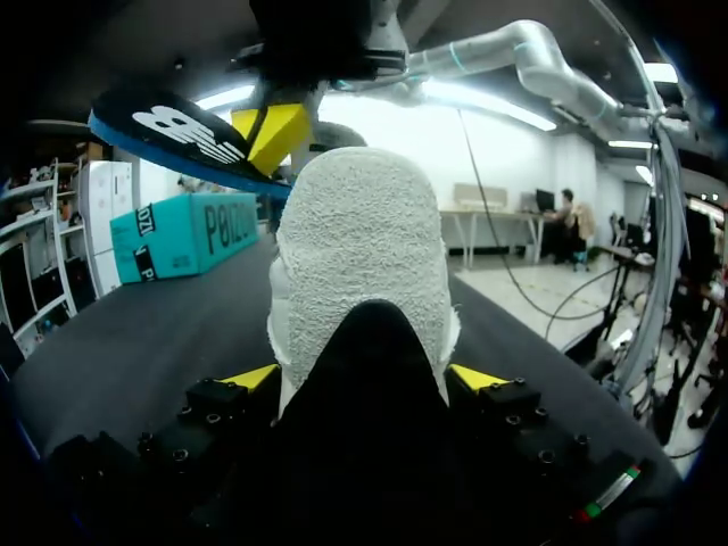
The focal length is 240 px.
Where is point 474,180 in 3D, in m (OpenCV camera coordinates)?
(1.681, -1.509, 3.183)

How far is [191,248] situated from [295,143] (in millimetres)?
383

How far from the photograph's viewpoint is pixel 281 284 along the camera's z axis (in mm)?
87

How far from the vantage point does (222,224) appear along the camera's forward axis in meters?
0.476

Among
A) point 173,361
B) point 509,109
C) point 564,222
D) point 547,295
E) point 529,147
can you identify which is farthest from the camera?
point 529,147

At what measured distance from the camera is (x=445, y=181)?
313.5 centimetres

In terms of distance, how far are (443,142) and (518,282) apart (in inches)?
86.29

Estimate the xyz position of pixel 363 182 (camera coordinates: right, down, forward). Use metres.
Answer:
(-0.001, -0.035, 0.082)

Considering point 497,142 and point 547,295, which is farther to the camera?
point 497,142

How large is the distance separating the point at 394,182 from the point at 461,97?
3.781 m

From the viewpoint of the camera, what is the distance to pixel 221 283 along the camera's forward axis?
330 mm

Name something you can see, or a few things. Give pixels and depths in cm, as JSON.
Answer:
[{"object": "shoe", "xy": [361, 262], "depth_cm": 8.4}]

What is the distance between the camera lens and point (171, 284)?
33.6 cm

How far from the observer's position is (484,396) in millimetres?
64

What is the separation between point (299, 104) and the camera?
9.7 cm

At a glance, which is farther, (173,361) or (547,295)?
(547,295)

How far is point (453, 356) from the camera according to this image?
15.6 centimetres

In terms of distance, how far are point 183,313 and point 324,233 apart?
0.258m
